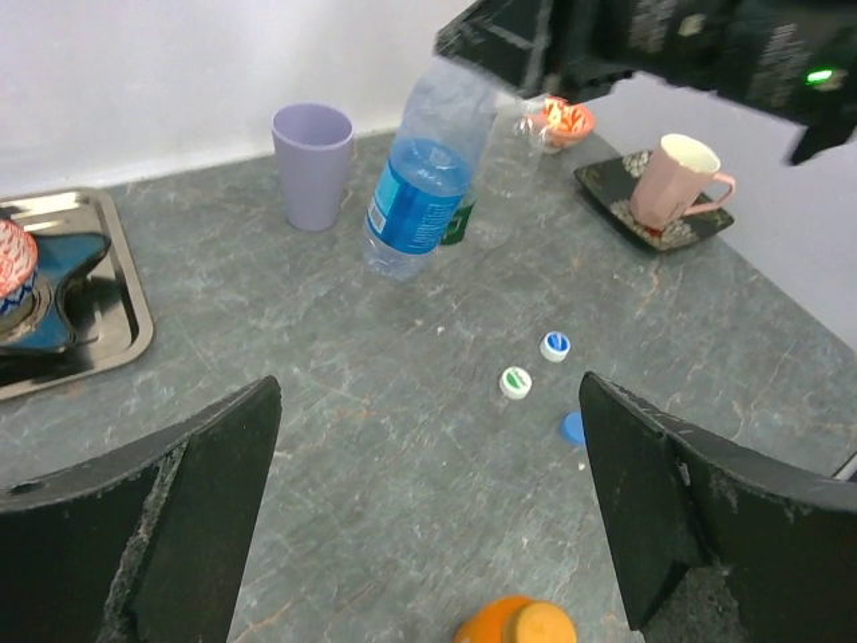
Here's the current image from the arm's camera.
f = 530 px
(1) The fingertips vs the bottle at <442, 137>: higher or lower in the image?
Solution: Lower.
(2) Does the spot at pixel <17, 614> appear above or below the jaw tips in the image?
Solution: Below.
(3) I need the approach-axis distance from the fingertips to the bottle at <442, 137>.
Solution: 23.2 cm.
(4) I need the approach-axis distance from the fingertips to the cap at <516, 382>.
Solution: 21.8 cm.
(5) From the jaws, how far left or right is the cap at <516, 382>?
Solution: Right: 8.4 cm.
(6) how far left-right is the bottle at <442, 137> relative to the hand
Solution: Right: 0.6 cm.
